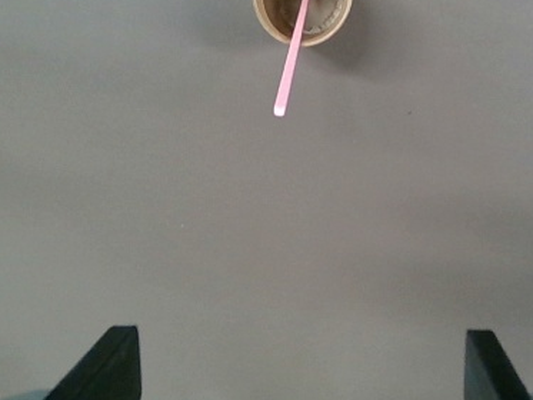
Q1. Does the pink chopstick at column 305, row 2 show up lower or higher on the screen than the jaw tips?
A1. higher

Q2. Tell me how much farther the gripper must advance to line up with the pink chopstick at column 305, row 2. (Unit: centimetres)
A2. 34.2 cm

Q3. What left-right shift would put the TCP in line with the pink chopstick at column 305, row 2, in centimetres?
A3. left by 2.1 cm

